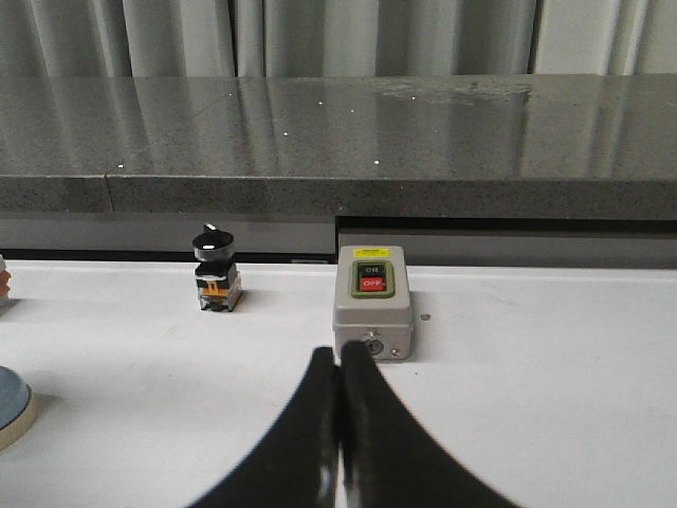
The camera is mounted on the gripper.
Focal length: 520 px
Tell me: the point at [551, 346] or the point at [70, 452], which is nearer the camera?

the point at [70, 452]

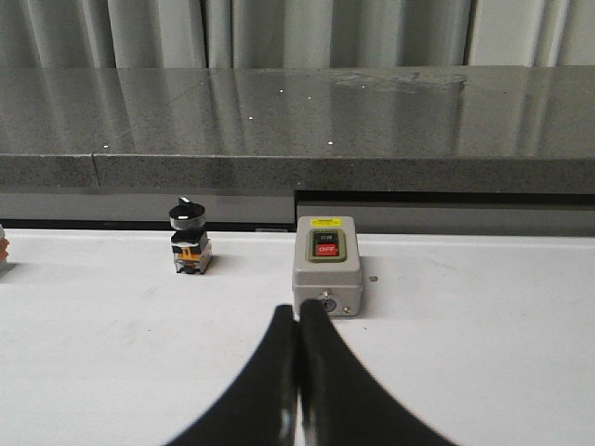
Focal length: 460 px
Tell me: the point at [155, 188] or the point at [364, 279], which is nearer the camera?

the point at [364, 279]

